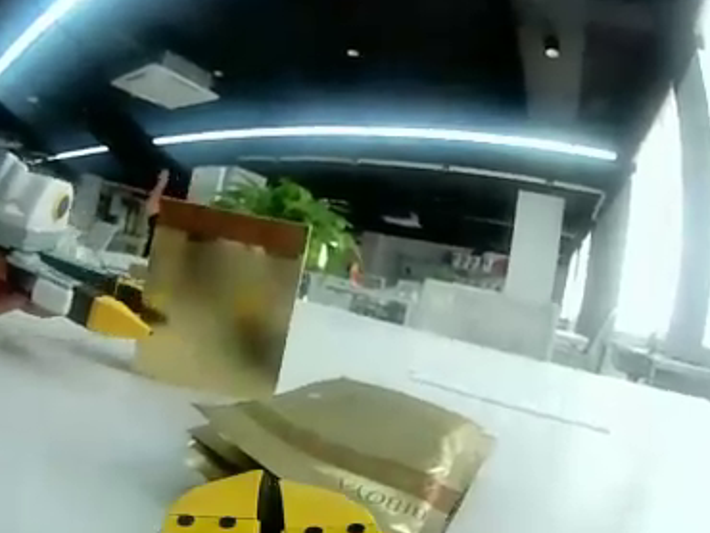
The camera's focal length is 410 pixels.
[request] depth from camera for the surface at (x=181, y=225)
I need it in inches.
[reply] roughly 11.8 inches
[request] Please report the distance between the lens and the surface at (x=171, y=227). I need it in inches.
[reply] roughly 11.8 inches
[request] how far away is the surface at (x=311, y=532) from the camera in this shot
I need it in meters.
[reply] roughly 0.077 meters
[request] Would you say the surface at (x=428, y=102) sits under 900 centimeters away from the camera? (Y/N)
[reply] Y
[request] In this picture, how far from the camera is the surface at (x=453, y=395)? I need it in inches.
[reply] roughly 18.9 inches
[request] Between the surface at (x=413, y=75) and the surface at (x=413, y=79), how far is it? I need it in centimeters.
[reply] roughly 6.4 centimeters
